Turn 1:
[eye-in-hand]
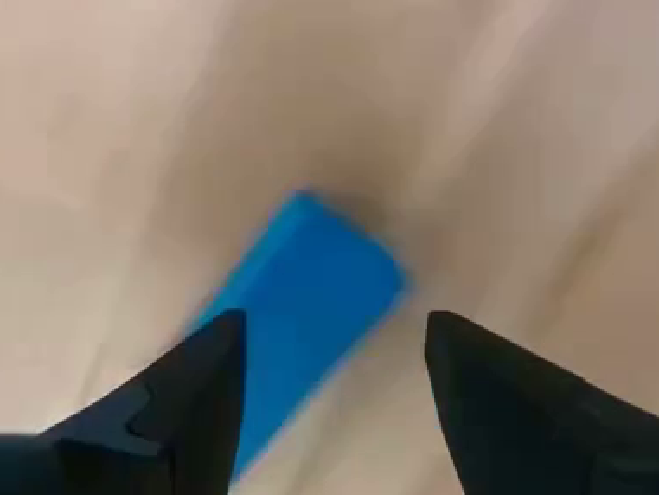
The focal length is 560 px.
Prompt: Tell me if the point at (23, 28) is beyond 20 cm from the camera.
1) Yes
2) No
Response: 2) No

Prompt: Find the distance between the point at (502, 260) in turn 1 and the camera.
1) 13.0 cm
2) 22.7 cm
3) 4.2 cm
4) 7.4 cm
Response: 1) 13.0 cm

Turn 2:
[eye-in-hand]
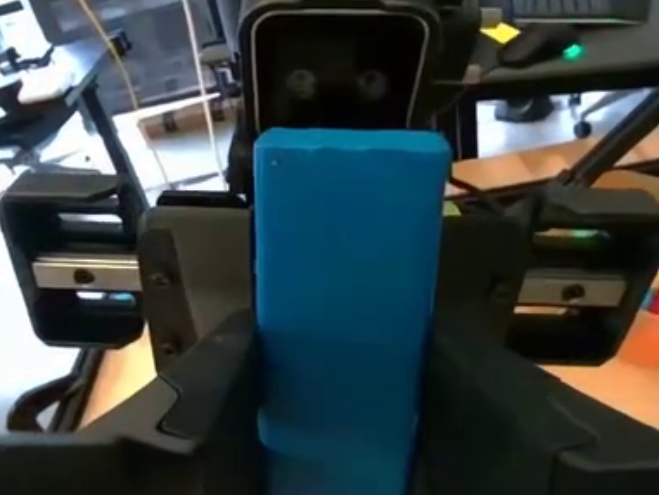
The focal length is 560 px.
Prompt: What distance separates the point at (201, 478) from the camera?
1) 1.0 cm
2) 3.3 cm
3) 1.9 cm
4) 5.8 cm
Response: 4) 5.8 cm

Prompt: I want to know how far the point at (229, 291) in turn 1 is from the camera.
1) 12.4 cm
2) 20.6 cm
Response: 1) 12.4 cm

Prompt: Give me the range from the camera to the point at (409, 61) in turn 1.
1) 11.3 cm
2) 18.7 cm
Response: 1) 11.3 cm

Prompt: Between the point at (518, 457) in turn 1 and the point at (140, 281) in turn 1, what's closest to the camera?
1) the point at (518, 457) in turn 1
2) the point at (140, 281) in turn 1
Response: 1) the point at (518, 457) in turn 1

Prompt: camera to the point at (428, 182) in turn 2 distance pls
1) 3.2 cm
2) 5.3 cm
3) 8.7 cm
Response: 3) 8.7 cm

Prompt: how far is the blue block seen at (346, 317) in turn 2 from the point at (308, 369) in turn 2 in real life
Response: 1.2 cm.

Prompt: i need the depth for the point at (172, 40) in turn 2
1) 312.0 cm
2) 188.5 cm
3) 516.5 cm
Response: 1) 312.0 cm

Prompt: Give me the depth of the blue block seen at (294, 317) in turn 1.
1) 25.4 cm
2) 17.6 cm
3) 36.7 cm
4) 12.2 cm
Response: 4) 12.2 cm

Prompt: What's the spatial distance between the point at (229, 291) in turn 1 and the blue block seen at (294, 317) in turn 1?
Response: 1.6 cm.

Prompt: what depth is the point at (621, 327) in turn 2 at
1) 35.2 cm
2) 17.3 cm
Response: 2) 17.3 cm

